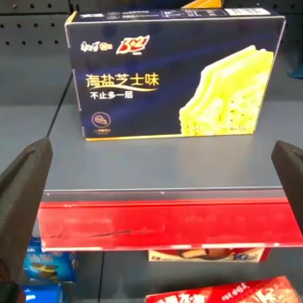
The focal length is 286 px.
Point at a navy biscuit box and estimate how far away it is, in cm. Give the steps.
Pixel: (171, 74)
Opposite edges: (74, 76), (271, 69)
Apparent size = sqrt((271 - 74)**2 + (76 - 69)**2) = 197 px
Real size ~ 16.7 cm
Distance from the camera = focal length * real size / apparent size = 286 * 16.7 / 197 = 24.2 cm
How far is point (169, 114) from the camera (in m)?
0.267
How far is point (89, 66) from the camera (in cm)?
23.6
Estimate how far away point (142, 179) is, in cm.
23.7
